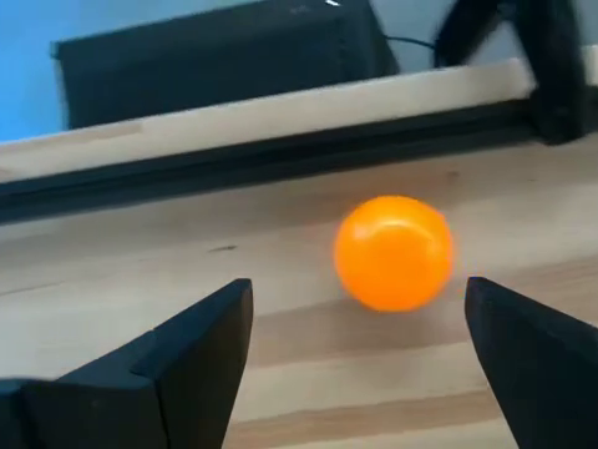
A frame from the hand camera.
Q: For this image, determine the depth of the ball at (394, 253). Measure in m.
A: 0.165 m
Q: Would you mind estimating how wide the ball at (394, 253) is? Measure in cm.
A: 5.0 cm
